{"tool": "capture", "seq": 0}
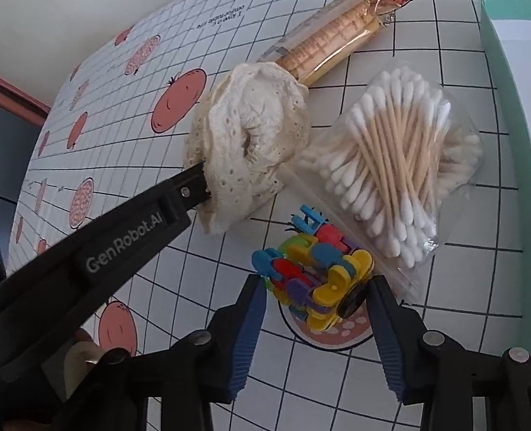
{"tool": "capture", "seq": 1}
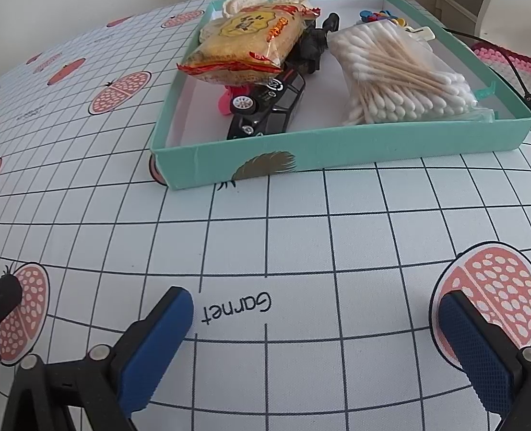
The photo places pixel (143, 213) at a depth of 15 cm.
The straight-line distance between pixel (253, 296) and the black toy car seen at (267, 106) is 9 cm.
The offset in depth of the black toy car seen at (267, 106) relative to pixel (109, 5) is -34 cm.
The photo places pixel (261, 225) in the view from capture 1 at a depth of 14 cm.
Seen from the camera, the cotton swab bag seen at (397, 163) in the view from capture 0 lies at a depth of 11 cm.
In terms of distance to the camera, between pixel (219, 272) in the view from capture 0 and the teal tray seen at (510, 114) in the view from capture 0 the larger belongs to pixel (219, 272) in the view from capture 0.
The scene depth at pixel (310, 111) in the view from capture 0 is 17 cm.
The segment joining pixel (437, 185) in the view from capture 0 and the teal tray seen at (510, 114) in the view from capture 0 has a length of 5 cm.
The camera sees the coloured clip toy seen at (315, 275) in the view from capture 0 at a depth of 11 cm.
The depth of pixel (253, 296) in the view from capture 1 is 12 cm.
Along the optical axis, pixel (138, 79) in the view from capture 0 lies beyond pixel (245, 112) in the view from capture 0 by 18 cm.
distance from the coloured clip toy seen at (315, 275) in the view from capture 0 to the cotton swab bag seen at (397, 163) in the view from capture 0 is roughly 5 cm
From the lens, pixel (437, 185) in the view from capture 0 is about 10 cm away.
